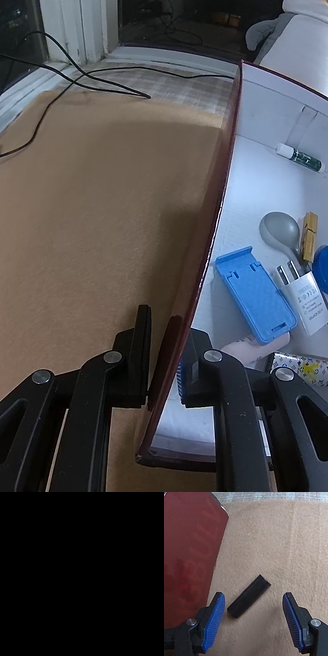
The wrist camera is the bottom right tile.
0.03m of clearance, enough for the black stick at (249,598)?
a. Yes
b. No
a

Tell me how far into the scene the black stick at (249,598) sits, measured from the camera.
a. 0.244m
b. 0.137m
b

